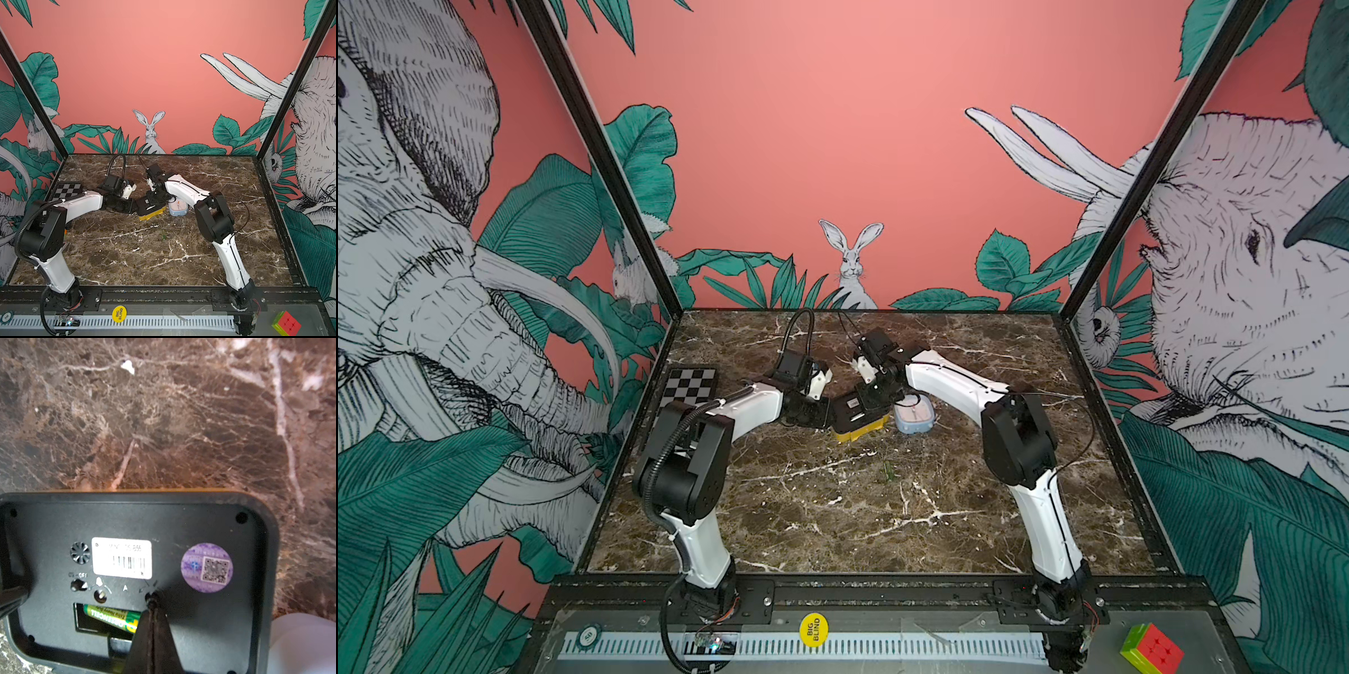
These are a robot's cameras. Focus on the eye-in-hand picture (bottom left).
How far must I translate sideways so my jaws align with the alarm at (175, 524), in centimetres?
1.0 cm right
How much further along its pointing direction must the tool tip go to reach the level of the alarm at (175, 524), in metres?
0.011 m
